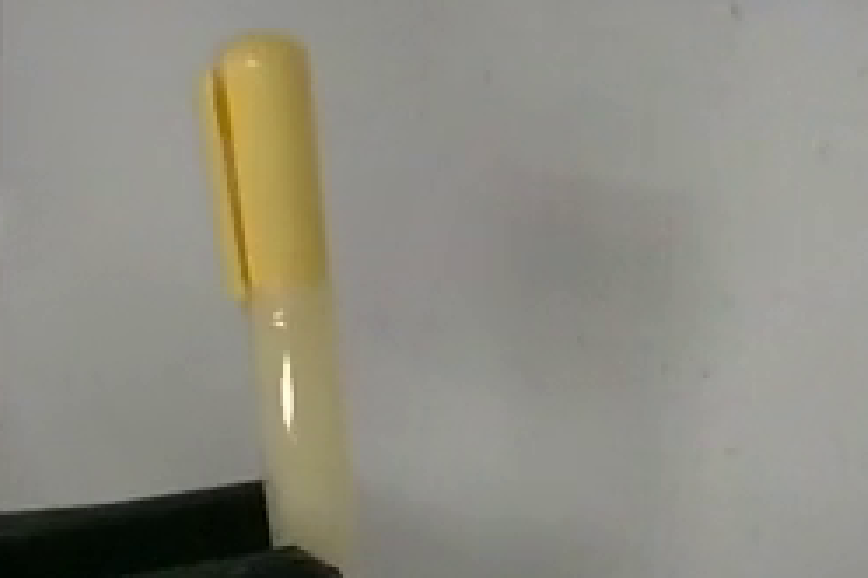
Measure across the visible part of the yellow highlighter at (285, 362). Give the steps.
Physical span ≈ 8.7 cm
Edge pixels: (250, 40), (306, 548)
Span in the image = √((306 - 250)² + (548 - 40)²) = 511 px
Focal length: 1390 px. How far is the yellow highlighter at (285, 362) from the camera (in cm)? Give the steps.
Distance from the camera = focal length · physical span / span in the image = 1390 · 8.7 / 511 = 23.7 cm
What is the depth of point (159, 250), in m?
0.548
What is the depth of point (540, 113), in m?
0.368
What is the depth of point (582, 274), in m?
0.363
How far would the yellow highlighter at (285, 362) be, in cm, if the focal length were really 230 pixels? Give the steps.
Distance from the camera = focal length · physical span / span in the image = 230 · 8.7 / 511 = 3.9 cm
